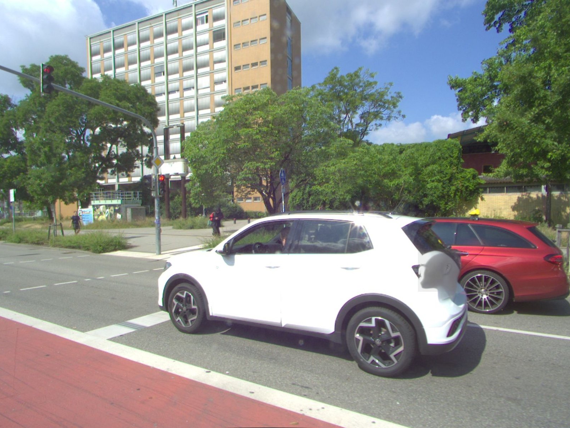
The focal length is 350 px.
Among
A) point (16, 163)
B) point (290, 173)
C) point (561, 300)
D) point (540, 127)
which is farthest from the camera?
point (16, 163)

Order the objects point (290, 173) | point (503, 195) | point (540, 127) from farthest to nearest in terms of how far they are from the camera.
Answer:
1. point (503, 195)
2. point (290, 173)
3. point (540, 127)

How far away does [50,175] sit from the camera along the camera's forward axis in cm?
1785

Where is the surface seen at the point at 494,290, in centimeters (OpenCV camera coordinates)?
(326, 114, 562)

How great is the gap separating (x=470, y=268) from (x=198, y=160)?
15.0 m

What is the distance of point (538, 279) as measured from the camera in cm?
536

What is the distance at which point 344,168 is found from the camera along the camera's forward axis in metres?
17.7

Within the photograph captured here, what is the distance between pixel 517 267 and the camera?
5486mm

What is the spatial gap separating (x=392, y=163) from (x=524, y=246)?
53.5 feet

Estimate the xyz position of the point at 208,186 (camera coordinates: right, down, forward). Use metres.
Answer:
(-4.83, -1.68, 21.96)

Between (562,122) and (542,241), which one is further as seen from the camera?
(562,122)

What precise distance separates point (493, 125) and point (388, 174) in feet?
48.0

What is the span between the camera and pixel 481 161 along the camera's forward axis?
152 feet

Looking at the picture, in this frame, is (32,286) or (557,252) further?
(32,286)

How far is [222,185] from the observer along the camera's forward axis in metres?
24.3

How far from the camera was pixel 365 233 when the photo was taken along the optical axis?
3682 millimetres

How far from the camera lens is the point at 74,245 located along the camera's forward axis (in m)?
17.0

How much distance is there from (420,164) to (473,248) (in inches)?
665

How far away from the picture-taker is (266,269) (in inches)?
157

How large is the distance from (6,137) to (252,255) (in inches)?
1861

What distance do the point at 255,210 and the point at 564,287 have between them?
46.4 metres

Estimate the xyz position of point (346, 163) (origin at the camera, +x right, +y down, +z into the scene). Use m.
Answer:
(3.11, -2.48, 17.96)

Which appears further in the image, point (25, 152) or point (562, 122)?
point (25, 152)
